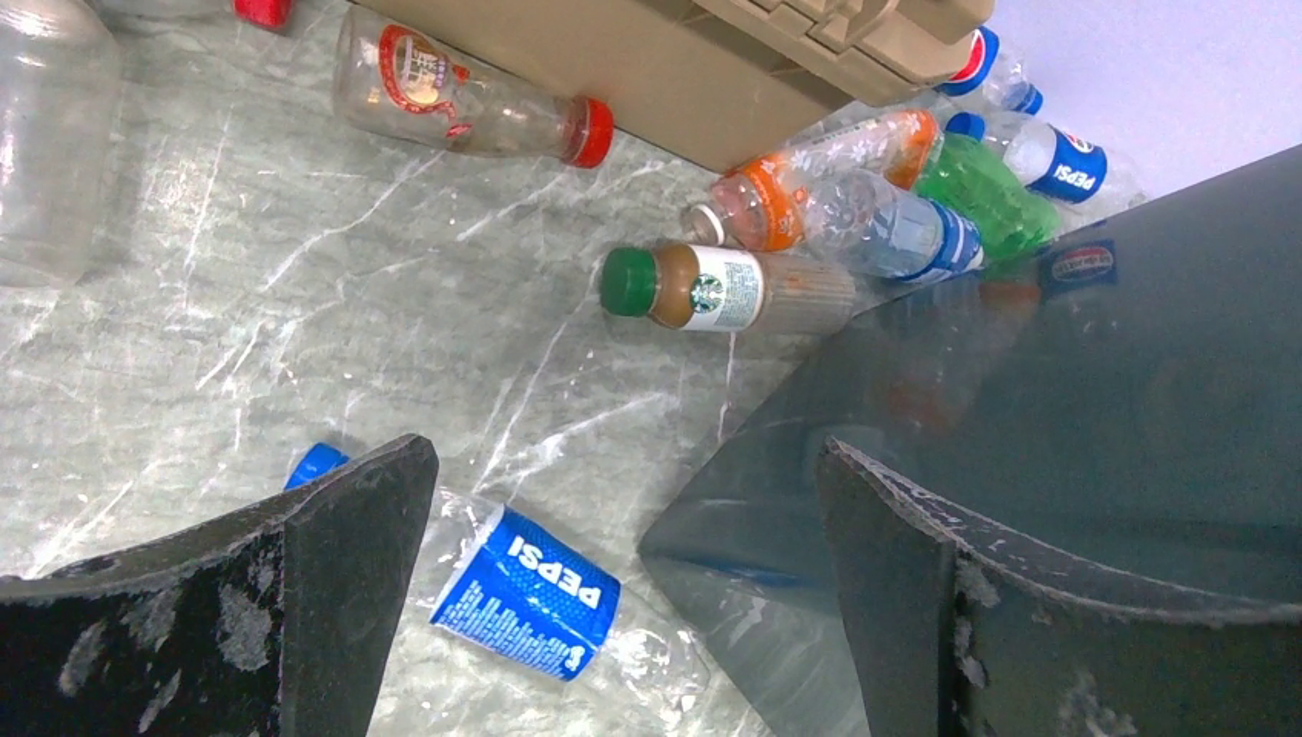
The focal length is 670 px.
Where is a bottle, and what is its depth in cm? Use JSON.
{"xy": [422, 95], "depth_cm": 32.3}
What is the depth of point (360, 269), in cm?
35.2
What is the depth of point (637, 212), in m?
0.44
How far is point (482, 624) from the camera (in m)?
0.32
